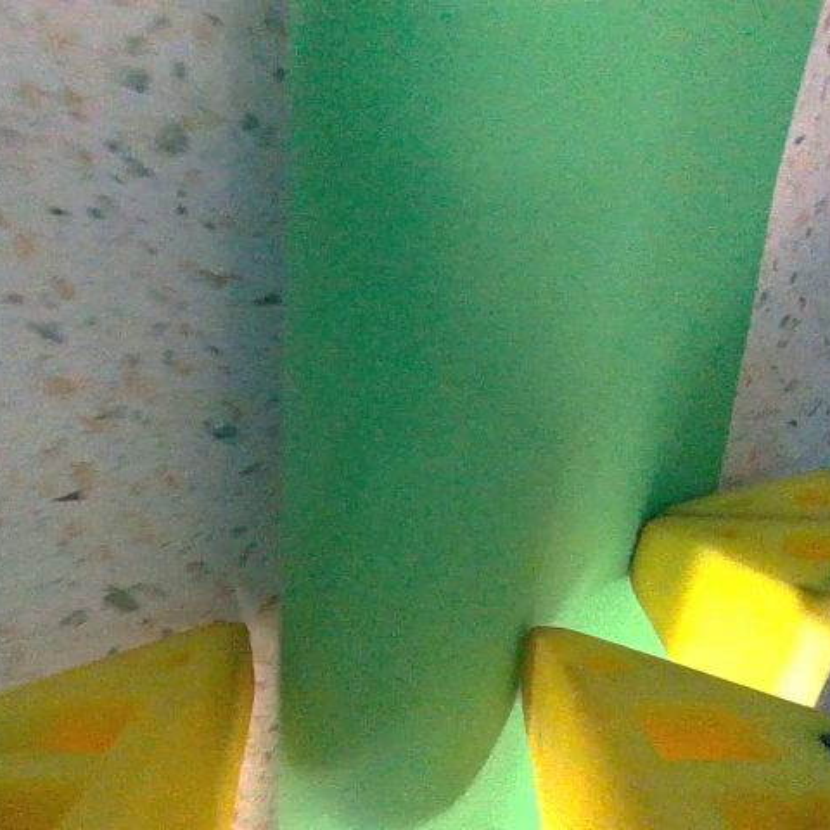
Relative to the end effector, the green sheet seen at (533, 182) falls on the right.
The vertical component of the green sheet's offset from the gripper axis, in the wrist image, is 59 millimetres up.
